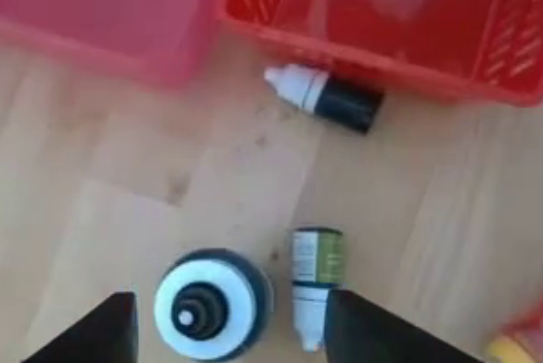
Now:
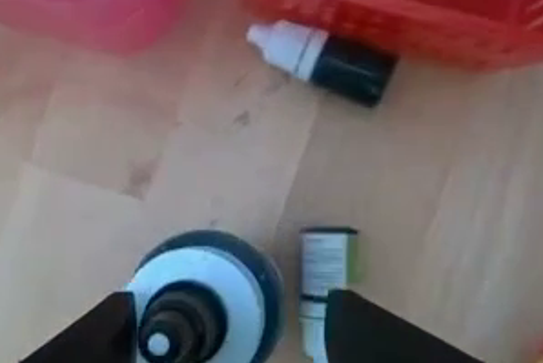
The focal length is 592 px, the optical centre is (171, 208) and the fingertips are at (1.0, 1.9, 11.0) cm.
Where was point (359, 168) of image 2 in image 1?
[354, 182]
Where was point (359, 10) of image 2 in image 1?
[350, 62]
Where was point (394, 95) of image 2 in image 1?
[383, 123]
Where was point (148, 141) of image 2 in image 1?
[184, 159]
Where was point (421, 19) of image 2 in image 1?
[393, 72]
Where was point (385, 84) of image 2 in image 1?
[374, 115]
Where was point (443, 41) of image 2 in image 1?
[415, 85]
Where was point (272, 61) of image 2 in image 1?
[284, 96]
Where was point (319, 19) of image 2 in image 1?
[322, 62]
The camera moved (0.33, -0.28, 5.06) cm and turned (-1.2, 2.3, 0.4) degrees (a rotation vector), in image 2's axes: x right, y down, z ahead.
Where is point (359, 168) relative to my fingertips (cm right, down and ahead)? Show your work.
In image 1: (354, 182)
Lens distortion: small
Without the rotation = (354, 182) rotated by (1.2, -2.3, -0.4) degrees = (328, 169)
Disparity in x = 328 − 359 = -31 px
Pixels from centre = 328 − 171 = 157 px
Depth = (focal length × move right − pixels from centre × move ahead) / disparity = (592 × 0.33 − 157 × 5.06) / (-31) = (195.36 − 794.42) / (-31) = -599.06 / (-31) = 19.3 cm
Right of the camera = (x − centre x) × depth / focal length = (359 − 171) × 19.3 / 592 = 6.1 cm
Down from the camera = (y − centre y) × depth / focal length = (168 − 208) × 19.3 / 592 = -1.3 cm
Offset = (right, down, depth) − fingertips = (6.1, -1.3, 19.3) − (1.0, 1.9, 11.0) = (5.1, -3.2, 8.3) cm
If I closed now, would that point be between the fingertips? no
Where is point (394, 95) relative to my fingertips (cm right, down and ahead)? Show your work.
In image 1: (383, 123)
Lens distortion: small
Without the rotation = (383, 123) rotated by (1.2, -2.3, -0.4) degrees = (357, 110)
Disparity in x = 357 − 394 = -37 px
Pixels from centre = 357 − 171 = 186 px
Depth = (focal length × move right − pixels from centre × move ahead) / disparity = (592 × 0.33 − 186 × 5.06) / (-37) = (195.36 − 941.16) / (-37) = -745.8 / (-37) = 20.2 cm
Right of the camera = (x − centre x) × depth / focal length = (394 − 171) × 20.2 / 592 = 7.6 cm
Down from the camera = (y − centre y) × depth / focal length = (95 − 208) × 20.2 / 592 = -3.9 cm
Offset = (right, down, depth) − fingertips = (7.6, -3.9, 20.2) − (1.0, 1.9, 11.0) = (6.6, -5.8, 9.2) cm
If I closed now, would that point be between the fingertips? no
